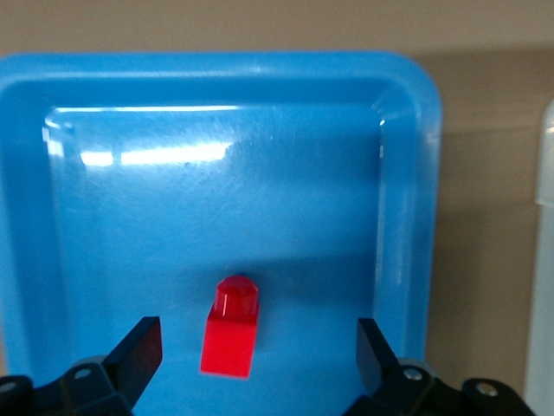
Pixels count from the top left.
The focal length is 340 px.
(1) Ignoring left-right and up-down, how far ahead of the fingers along the approach axis is the small red block (centimeters)? Number only.
Solution: 3.4
(2) Does the end effector need a leftward or rightward shift to align with the blue tray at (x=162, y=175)?
Solution: left
(3) Determine the axial distance between the fingertips and the blue tray. Use centimeters. Number only.
Solution: 5.7
(4) left or right of the jaws: the small red block
Solution: left
